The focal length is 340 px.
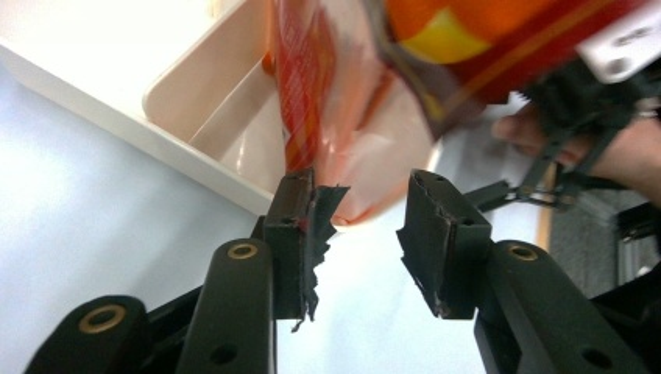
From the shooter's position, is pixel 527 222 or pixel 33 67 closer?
pixel 33 67

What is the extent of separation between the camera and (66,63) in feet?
0.67

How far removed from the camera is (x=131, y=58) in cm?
21.7

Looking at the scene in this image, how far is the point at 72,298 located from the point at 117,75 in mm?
133

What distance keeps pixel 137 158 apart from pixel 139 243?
0.05 meters

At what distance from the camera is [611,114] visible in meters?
0.20

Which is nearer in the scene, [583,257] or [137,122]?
[137,122]

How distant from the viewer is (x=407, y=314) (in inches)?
8.01

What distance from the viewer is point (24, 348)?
0.483 ft

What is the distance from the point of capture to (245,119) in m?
0.22

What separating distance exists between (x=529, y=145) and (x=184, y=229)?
0.754 feet

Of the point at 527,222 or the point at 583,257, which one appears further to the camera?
the point at 583,257

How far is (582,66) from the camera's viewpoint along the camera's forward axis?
20.2 cm

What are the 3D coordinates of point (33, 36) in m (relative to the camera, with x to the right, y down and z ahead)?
(-0.172, -0.087, 0.195)

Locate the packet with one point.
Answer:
(343, 100)

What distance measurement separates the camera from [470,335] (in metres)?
0.21

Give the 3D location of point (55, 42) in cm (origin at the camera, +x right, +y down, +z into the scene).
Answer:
(-16.7, -8.8, 20.4)

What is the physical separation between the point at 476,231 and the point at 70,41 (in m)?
0.26
